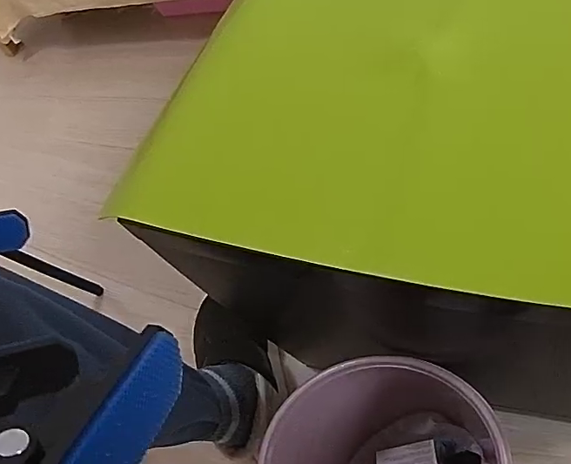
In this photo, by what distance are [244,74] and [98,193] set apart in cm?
73.0

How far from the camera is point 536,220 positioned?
0.859ft

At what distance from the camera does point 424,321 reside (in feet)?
1.091

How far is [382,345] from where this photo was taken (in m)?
0.438

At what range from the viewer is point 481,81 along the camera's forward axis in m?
0.321

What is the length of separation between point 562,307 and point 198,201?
241 millimetres

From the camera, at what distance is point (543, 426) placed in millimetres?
533

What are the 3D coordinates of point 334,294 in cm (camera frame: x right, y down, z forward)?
(3.1, 4.1, 34.7)

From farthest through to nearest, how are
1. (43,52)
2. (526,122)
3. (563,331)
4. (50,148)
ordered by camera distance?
(43,52) → (50,148) → (526,122) → (563,331)

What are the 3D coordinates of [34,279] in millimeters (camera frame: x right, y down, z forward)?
(-520, 104, 1015)

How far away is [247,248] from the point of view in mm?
330

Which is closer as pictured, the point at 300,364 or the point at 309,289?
the point at 309,289

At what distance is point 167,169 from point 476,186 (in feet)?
0.735

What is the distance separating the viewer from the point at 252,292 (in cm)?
42.5

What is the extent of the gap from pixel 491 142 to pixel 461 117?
0.092 ft

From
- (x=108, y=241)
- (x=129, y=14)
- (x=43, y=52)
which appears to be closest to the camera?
(x=108, y=241)

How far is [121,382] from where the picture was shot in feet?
0.312

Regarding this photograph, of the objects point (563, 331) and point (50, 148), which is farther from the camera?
point (50, 148)

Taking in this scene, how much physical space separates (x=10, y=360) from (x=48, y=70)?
5.018 ft

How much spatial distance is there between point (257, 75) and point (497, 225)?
227 mm

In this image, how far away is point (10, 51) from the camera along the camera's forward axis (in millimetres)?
1590

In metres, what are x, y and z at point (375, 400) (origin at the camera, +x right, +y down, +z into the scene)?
(0.084, 0.169, 0.514)

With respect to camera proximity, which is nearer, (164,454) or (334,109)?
(334,109)
